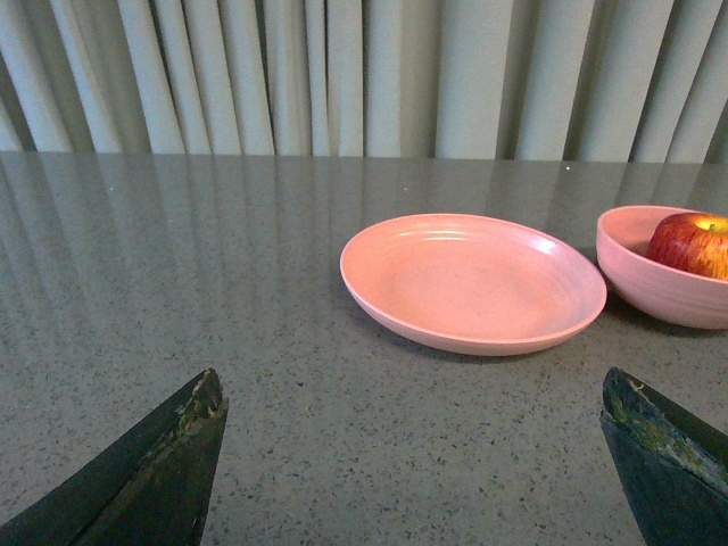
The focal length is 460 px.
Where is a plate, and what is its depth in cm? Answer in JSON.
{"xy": [461, 283], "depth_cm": 36.0}
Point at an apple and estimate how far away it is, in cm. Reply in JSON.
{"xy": [688, 241], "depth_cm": 31.6}
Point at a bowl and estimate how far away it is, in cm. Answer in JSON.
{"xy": [680, 298], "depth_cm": 28.2}
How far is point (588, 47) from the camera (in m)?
0.654
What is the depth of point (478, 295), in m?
0.345
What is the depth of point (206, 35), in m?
0.624
